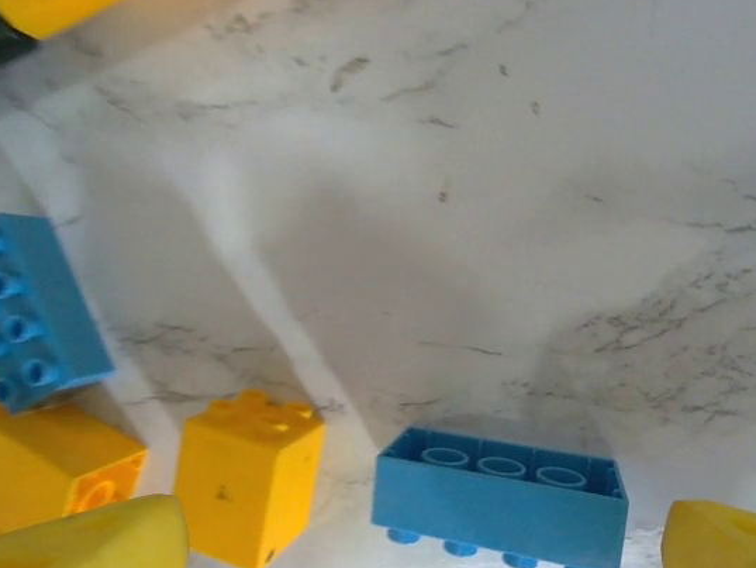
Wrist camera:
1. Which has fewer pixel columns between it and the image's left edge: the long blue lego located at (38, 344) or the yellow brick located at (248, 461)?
the long blue lego
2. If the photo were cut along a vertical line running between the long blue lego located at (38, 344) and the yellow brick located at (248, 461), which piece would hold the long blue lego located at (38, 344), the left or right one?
left
